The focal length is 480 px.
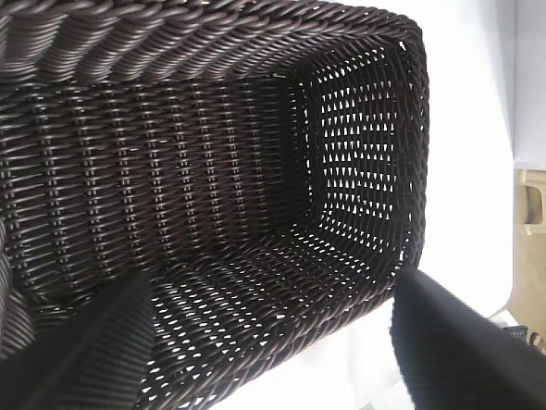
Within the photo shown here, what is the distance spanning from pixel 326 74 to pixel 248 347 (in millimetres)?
202

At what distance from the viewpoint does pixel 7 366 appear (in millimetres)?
72

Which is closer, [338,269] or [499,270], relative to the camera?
[338,269]

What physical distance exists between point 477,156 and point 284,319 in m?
0.43

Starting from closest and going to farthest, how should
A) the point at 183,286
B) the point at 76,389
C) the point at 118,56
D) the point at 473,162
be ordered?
1. the point at 76,389
2. the point at 118,56
3. the point at 183,286
4. the point at 473,162

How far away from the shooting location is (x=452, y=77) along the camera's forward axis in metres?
0.53

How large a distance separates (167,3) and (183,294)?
16.9 centimetres

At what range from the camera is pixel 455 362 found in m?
0.10

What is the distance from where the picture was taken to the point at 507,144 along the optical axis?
0.65m

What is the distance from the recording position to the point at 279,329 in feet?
0.87

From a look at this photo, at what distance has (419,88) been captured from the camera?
0.30m

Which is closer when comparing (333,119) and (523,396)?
(523,396)

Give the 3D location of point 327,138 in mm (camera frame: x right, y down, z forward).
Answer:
(42, -51, 364)

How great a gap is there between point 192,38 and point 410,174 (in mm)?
169

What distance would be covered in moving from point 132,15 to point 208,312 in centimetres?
16.5

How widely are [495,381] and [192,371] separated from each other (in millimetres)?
178

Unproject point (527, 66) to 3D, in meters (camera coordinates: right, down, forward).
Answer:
(0.336, -0.184, 0.628)

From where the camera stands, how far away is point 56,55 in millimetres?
214

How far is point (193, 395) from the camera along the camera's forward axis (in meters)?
0.23

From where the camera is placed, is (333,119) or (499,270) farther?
(499,270)

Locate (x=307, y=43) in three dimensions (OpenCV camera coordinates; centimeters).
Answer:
(2.0, -9.3, 27.1)

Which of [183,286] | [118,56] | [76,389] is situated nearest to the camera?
[76,389]

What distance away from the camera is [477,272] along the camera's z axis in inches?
24.89
